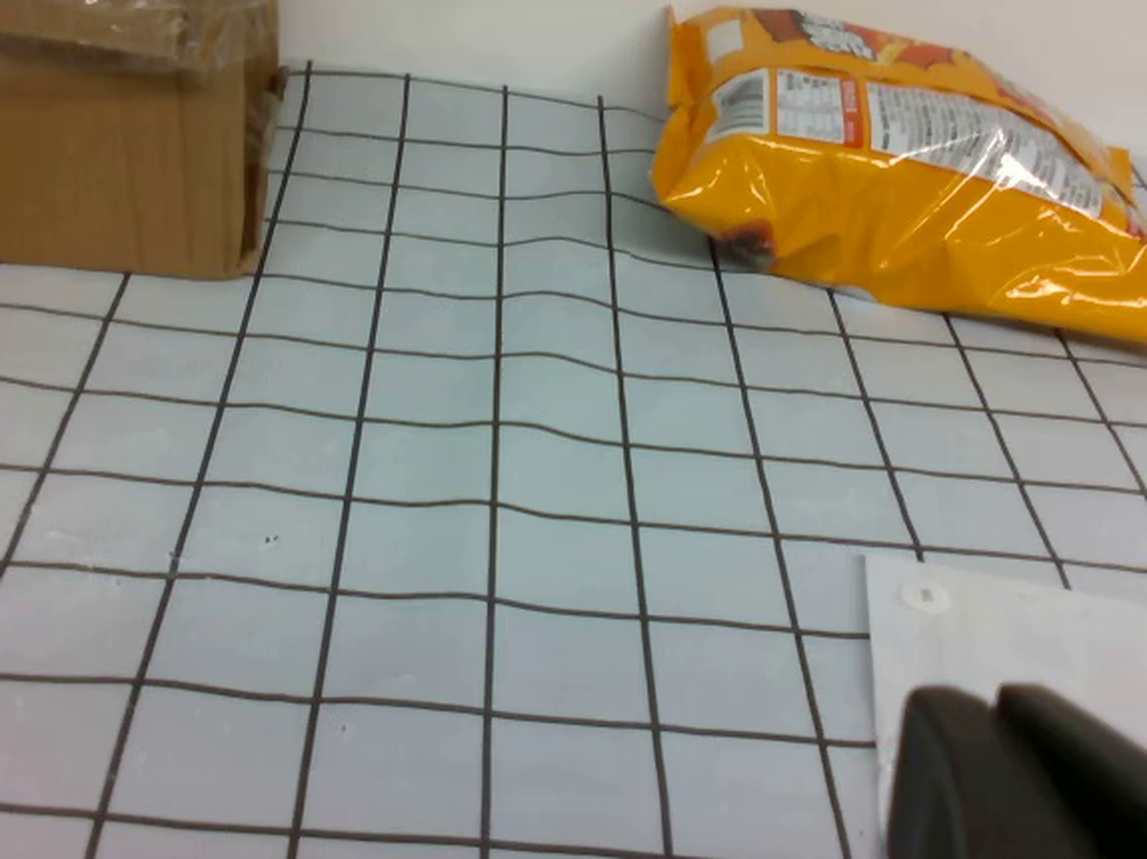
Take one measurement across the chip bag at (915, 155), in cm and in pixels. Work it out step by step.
Physical size: about 11.8 cm
Edges: (879, 301), (942, 49)
Apparent size = sqrt((942 - 879)^2 + (301 - 49)^2) = 260 px
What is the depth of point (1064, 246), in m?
0.493
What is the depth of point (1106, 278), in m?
0.495
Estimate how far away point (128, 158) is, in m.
0.426
